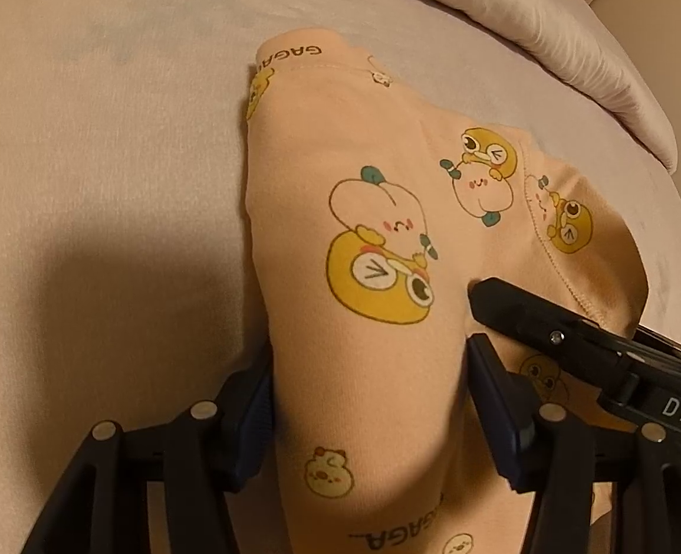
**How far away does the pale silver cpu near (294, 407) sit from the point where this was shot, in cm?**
Not in this picture

**Depth ordering question: the spot at (297, 3) in front of the spot at (322, 538) relative to the camera? Reply YES or NO.**
NO

**Which one is deeper in the image, the spot at (325, 10) or the small peach garment near (383, 230)?**
spot at (325, 10)

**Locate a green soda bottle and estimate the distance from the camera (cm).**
No green soda bottle in this image

